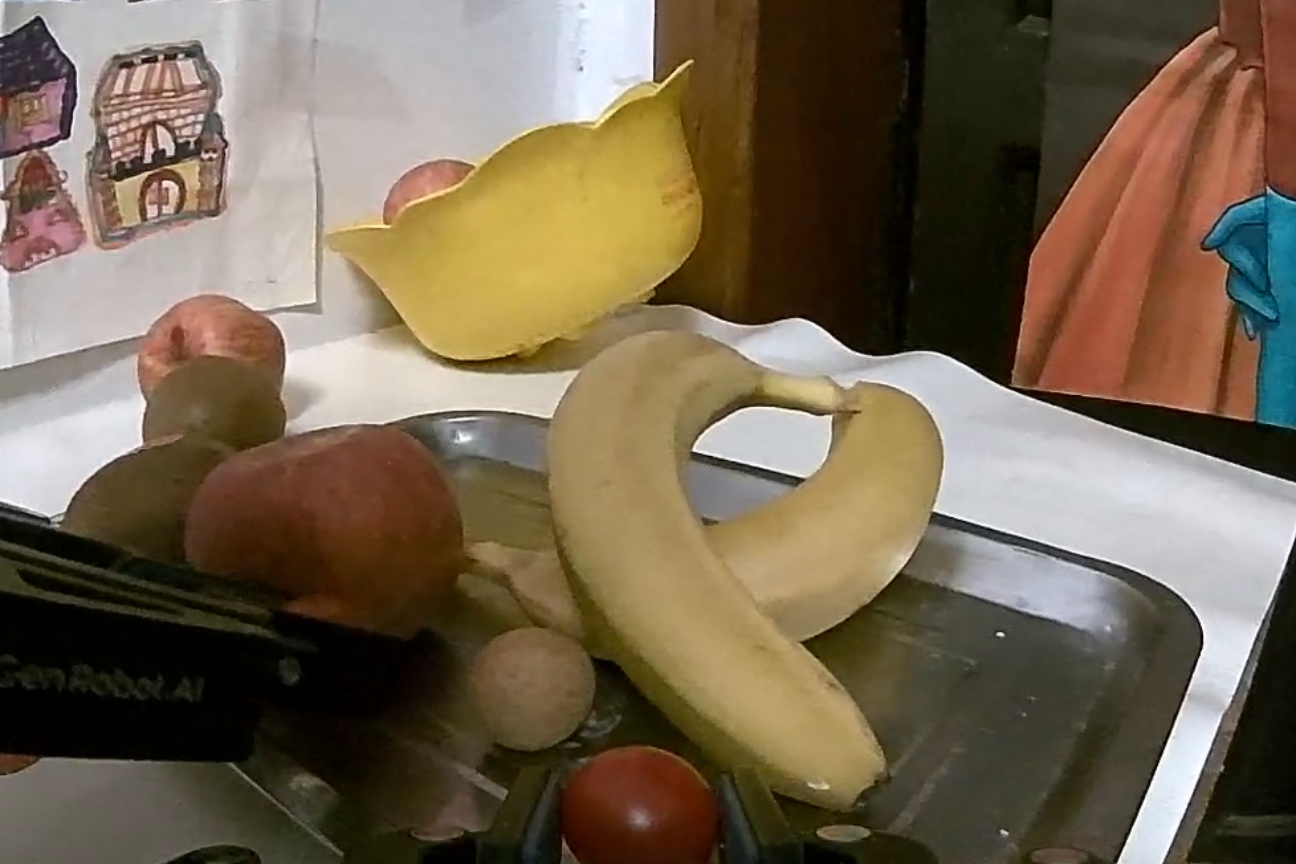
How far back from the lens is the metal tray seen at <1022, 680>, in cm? 23.8 centimeters
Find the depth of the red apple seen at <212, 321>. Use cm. 38.5 centimeters
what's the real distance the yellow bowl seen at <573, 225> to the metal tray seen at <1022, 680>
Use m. 0.295 meters
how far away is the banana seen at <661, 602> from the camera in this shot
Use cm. 20.3 centimeters
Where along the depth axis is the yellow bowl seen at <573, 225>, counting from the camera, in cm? 43.3 centimeters
